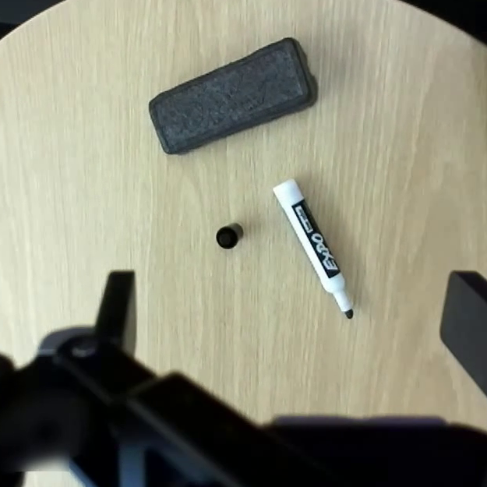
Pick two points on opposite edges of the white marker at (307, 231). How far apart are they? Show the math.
Actual span ≈ 12.0 cm
Endpoints: (282, 182), (350, 317)
Apparent span = √((350 - 282)² + (317 - 182)²) = 151 px
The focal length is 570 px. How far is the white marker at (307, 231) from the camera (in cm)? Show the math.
Depth = focal length × actual span / apparent span = 570 × 12.0 / 151 = 45.3 cm
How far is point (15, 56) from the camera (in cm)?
53.5
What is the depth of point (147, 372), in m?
0.106
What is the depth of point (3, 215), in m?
0.574
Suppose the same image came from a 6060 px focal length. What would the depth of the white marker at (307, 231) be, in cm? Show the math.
Depth = focal length × actual span / apparent span = 6060 × 12.0 / 151 = 481.6 cm
